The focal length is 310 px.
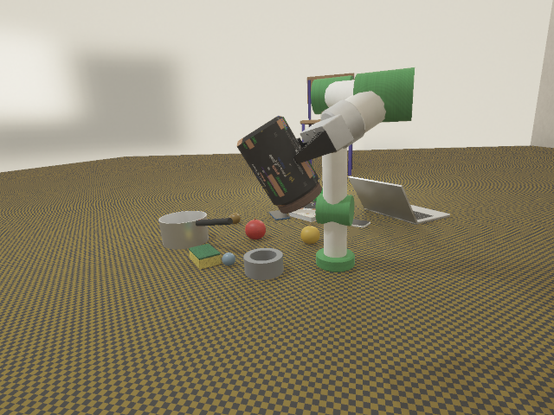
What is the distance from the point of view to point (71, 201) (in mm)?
1970

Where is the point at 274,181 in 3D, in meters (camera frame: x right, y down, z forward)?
(-0.003, -0.039, 0.462)

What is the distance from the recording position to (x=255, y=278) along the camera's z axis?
822 millimetres

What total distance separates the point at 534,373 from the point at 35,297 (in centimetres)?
106.5

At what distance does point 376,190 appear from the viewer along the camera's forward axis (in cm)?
127.5

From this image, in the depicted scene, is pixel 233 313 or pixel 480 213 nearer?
pixel 233 313

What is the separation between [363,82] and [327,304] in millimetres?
467

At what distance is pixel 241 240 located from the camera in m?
1.122

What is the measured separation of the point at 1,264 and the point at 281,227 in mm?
963

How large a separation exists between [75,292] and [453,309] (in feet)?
3.000

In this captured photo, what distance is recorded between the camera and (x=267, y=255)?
89.9cm

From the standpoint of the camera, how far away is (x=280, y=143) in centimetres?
44.7

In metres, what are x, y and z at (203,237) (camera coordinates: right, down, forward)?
(-0.266, 0.109, 1.109)

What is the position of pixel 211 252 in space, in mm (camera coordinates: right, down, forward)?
(-200, 136, 931)

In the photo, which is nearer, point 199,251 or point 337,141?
point 337,141

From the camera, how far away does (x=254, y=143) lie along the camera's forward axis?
0.444m

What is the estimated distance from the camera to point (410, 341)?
1.845 feet

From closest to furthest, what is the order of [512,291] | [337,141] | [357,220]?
[337,141] < [512,291] < [357,220]

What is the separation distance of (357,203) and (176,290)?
3.538 ft

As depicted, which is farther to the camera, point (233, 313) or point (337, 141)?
point (233, 313)

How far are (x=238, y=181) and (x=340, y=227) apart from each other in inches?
69.23

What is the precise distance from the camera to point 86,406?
455 millimetres

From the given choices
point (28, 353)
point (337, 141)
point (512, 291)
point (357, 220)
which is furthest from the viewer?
point (357, 220)
